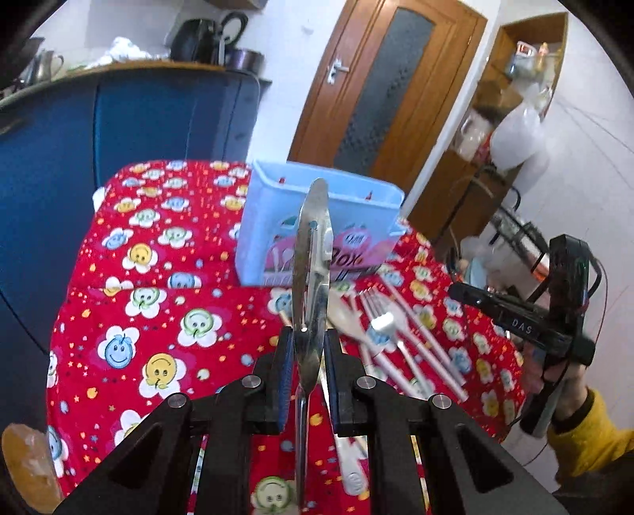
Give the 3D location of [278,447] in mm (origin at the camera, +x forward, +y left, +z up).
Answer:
(137, 23, -123)

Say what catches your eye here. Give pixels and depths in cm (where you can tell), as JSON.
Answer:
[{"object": "steel knife", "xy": [312, 253]}, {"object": "beige spoon", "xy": [344, 312], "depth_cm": 23.5}, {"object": "light blue utensil box", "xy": [264, 221], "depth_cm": 19.7}]

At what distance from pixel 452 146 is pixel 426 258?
3.846 feet

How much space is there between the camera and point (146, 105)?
46.5 centimetres

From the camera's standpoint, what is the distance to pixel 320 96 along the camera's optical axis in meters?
1.23

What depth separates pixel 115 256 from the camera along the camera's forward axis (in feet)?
0.65

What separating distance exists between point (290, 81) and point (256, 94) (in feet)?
0.80

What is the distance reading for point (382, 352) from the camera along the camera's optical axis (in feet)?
0.74

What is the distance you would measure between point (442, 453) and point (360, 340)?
0.562ft

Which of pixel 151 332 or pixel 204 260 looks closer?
pixel 151 332

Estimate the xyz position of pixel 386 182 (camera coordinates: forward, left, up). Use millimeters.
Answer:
(1549, -517, 615)

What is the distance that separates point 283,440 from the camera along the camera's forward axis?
0.14 m

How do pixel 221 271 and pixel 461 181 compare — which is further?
pixel 461 181

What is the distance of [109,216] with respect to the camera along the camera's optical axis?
0.23m

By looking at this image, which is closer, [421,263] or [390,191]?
[390,191]

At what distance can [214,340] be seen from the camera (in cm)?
18.1

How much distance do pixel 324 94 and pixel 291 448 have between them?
1629 millimetres

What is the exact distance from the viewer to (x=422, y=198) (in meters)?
1.43
